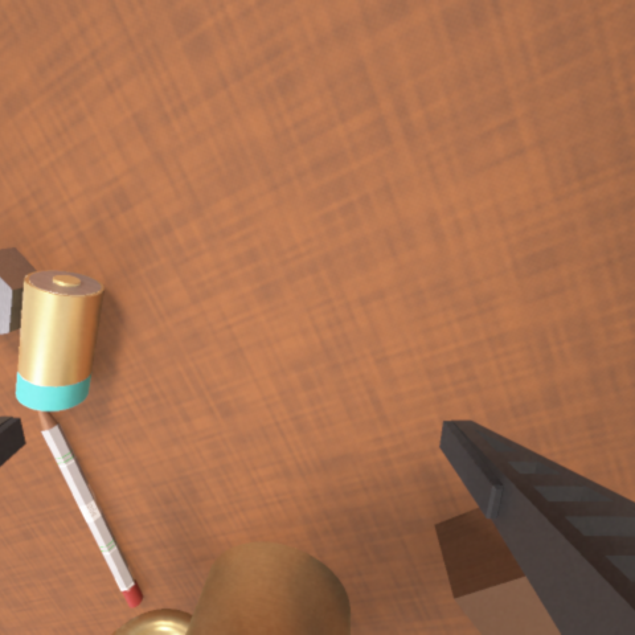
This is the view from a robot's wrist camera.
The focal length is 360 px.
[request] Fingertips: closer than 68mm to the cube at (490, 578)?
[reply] no
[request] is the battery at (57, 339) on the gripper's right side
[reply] no
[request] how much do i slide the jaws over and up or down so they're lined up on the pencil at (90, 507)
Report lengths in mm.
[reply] 82 to the left, 88 down
